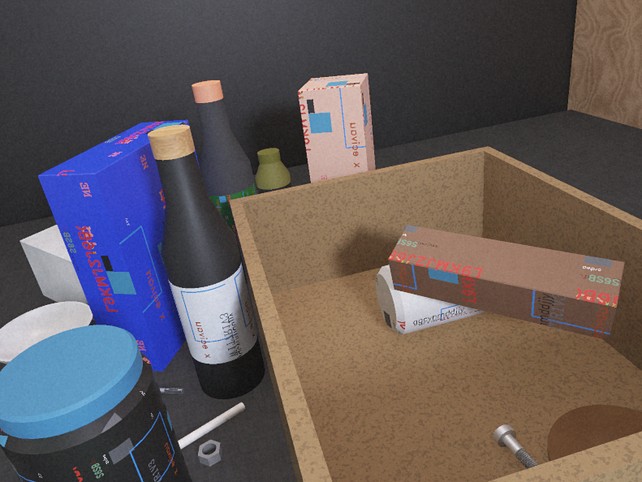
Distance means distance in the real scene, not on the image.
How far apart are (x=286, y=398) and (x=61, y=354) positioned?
13.0cm

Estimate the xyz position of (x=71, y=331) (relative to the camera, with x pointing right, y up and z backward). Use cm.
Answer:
(-15.0, -5.4, -31.2)

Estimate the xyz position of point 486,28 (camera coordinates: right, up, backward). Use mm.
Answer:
(318, 408, -999)

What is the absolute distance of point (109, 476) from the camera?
27.3 centimetres

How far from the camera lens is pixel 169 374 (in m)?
0.493

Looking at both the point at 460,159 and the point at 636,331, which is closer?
the point at 636,331

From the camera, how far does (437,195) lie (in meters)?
0.593

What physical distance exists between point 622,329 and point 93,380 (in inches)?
15.78

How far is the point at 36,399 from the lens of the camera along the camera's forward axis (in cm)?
26.1

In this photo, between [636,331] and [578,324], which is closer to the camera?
[578,324]

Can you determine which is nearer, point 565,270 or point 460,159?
point 565,270

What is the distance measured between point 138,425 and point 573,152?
83.5 cm

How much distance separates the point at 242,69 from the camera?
0.914 m

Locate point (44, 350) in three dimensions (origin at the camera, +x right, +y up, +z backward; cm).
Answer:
(-15.9, -6.3, -29.9)

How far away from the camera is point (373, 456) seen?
378 mm

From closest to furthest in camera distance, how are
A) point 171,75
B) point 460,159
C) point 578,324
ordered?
point 578,324
point 460,159
point 171,75

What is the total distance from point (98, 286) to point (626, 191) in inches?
26.87

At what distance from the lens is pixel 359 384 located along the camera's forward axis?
44.5cm

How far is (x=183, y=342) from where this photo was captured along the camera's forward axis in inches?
20.94

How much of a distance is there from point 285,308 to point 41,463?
322 millimetres

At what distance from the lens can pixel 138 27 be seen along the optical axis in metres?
0.846

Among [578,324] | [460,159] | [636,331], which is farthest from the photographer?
[460,159]

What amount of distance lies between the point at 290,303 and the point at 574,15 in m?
0.878
